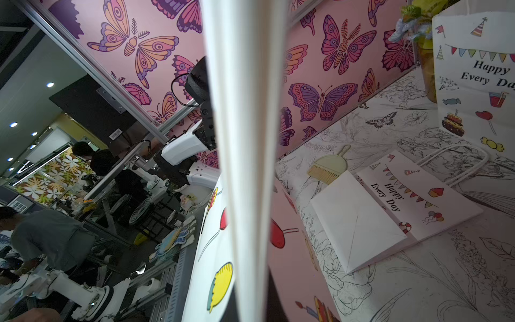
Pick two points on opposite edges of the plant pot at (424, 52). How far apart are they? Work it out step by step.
Physical size ≈ 15.4 cm
Edges: (425, 48), (431, 101)
Apparent size = √((431 - 425)² + (101 - 48)²) = 53 px
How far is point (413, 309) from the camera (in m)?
0.306
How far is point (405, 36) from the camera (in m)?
0.476
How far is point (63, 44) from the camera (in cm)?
56.6
